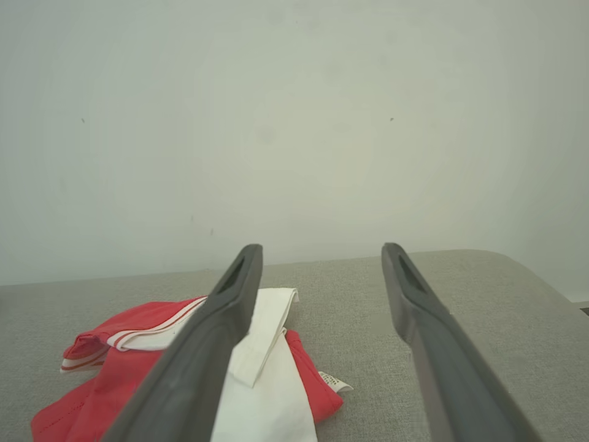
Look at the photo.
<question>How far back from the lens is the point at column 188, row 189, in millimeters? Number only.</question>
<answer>606</answer>
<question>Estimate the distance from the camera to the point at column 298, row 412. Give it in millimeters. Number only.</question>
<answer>214</answer>
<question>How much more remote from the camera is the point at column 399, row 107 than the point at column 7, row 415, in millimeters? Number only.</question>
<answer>263</answer>
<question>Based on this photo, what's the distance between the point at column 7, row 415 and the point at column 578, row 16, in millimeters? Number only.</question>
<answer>938</answer>
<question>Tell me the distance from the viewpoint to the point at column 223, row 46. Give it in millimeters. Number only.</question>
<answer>514</answer>
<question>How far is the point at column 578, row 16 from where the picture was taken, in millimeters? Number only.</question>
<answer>457</answer>
